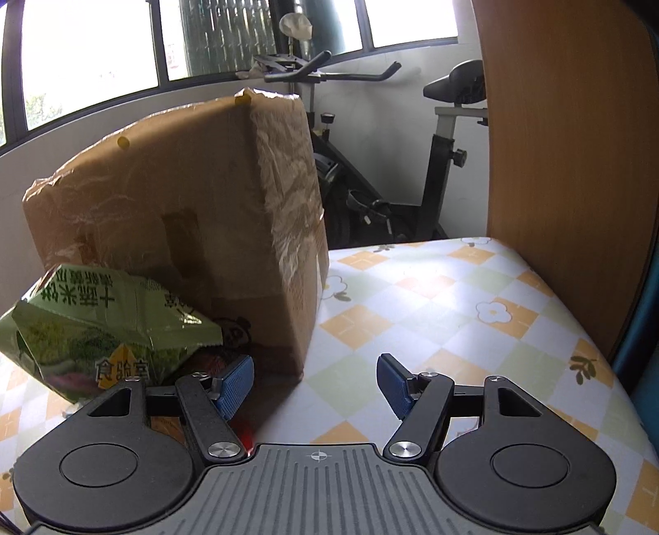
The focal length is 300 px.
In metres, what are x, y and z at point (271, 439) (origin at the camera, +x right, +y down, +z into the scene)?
(-0.030, 0.112, 0.203)

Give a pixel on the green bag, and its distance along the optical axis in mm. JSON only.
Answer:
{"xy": [99, 329], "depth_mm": 143}

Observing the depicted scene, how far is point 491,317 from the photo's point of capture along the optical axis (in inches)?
10.68

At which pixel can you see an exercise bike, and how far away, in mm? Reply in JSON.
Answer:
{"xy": [435, 178], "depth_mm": 761}

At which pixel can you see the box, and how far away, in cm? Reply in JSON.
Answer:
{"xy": [198, 214], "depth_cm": 18.8}

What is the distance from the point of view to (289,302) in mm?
227

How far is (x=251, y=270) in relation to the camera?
20.6cm

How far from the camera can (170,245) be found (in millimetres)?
202

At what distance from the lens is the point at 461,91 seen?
21.68 inches

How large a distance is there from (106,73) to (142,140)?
127.4 centimetres

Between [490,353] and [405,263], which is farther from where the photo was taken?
[405,263]

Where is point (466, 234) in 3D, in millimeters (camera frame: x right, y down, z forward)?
(532, -179, 952)

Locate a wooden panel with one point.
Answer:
(569, 144)

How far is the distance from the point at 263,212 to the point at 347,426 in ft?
0.521

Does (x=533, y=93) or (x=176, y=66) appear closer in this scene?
(x=533, y=93)

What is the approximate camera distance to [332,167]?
39.36 inches

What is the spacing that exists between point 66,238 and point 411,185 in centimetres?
109.1

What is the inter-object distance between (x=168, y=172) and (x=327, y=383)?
0.200 metres

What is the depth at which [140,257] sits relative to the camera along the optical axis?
213mm

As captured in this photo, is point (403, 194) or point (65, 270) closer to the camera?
point (65, 270)

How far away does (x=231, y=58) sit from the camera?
1.134 metres
